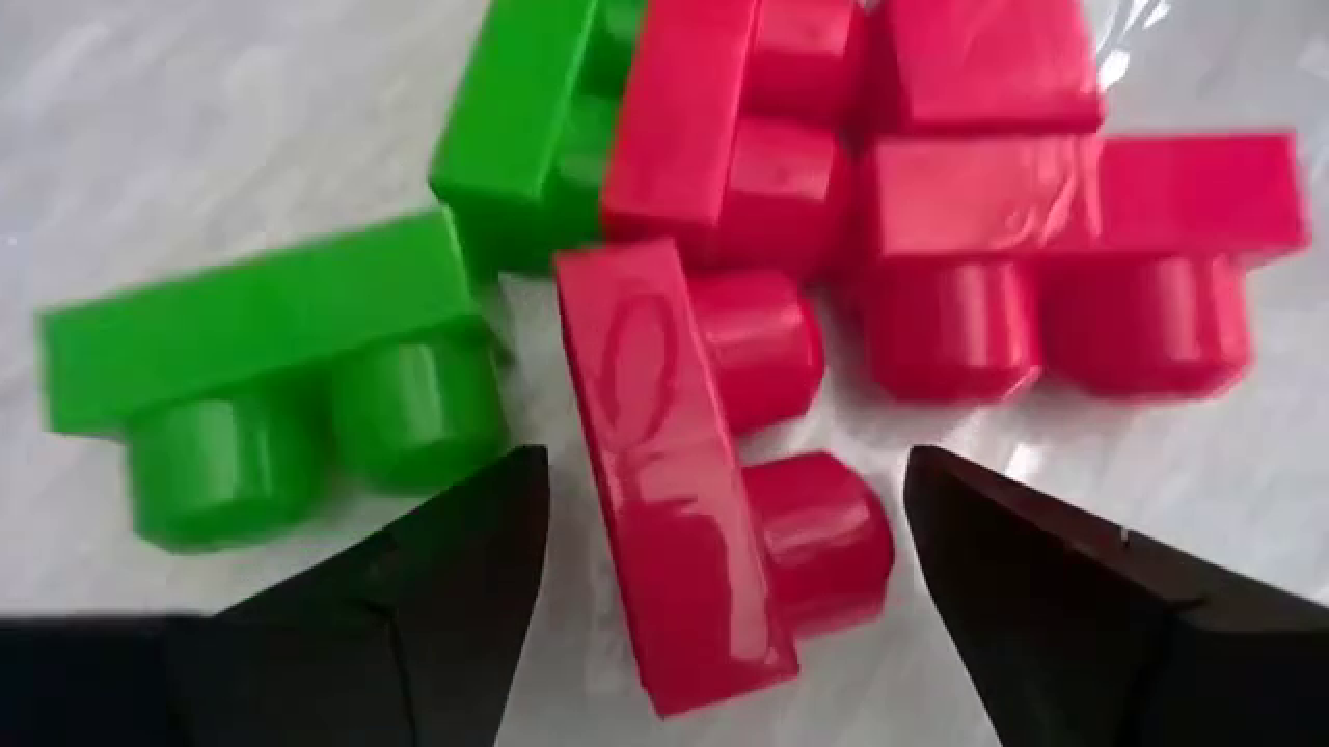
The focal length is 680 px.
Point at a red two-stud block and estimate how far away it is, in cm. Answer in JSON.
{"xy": [754, 550], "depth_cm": 8.6}
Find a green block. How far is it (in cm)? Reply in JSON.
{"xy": [279, 362], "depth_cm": 9.8}
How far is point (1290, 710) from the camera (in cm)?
4.9
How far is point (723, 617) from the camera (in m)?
0.084
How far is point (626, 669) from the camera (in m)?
0.112
